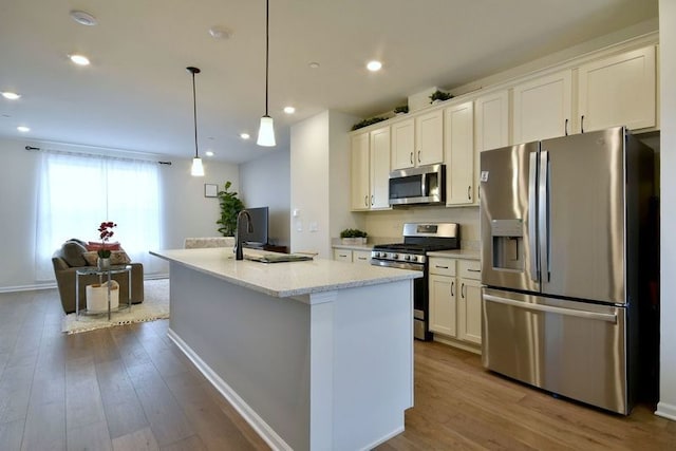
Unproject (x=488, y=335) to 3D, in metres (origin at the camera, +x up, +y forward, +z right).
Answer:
(-0.86, 2.71, 1.17)

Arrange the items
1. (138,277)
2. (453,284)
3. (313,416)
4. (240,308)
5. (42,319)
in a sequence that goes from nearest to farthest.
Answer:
(313,416)
(240,308)
(453,284)
(42,319)
(138,277)

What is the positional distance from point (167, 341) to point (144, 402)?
1274mm

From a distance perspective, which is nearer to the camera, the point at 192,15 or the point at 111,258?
the point at 192,15

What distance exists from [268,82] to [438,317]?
2904 millimetres

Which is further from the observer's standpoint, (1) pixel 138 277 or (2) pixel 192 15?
(1) pixel 138 277

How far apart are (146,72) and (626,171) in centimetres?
396

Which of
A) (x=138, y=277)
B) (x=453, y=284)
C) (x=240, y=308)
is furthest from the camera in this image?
(x=138, y=277)

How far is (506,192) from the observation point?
2584 millimetres

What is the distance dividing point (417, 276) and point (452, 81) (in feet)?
8.22

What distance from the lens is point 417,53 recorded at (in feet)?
9.80

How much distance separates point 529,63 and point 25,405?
472 cm

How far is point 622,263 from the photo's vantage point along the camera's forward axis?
2074 mm

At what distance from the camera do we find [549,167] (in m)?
2.36

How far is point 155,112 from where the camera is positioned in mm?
4547

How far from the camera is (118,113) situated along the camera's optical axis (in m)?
4.58

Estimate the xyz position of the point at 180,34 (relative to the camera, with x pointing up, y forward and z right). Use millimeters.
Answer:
(1466, 2668, -1211)

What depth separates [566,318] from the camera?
7.50 ft

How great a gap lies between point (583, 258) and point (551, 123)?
1.17 m

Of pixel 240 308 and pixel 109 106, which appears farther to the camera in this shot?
pixel 109 106

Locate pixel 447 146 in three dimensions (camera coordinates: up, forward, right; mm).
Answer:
(808, 3549, 1115)

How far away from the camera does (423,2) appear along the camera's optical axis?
2.31m

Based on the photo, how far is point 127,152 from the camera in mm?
6949
